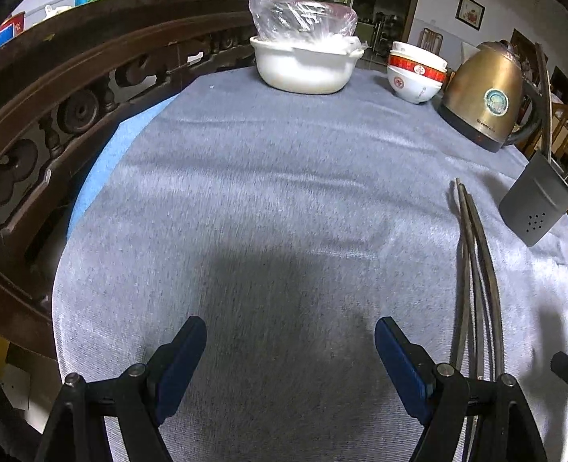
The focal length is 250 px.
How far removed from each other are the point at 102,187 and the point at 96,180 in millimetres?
21

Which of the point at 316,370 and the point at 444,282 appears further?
the point at 444,282

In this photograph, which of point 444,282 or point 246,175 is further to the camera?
point 246,175

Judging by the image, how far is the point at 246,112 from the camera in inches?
11.10

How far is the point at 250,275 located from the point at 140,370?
93 mm

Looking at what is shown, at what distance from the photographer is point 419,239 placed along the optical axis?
0.579ft

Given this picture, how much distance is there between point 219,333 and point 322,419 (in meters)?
0.074

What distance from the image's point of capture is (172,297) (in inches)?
5.33

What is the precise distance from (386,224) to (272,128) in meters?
0.164

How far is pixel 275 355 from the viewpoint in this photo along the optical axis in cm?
12.0

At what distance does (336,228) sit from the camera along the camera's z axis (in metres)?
0.176

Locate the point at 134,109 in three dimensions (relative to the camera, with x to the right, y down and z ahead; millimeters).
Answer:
(-226, -190, 292)

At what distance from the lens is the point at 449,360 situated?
0.117 m

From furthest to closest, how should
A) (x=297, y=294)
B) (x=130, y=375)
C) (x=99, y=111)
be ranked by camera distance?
(x=99, y=111) > (x=297, y=294) > (x=130, y=375)

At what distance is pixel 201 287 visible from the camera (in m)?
0.141

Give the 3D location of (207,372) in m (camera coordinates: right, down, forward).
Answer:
(-0.042, 0.075, 0.111)

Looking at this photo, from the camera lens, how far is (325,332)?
0.130m

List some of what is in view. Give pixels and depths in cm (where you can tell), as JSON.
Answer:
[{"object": "plastic-covered white pot", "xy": [305, 64], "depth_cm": 29.0}, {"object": "brass kettle", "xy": [486, 98]}]
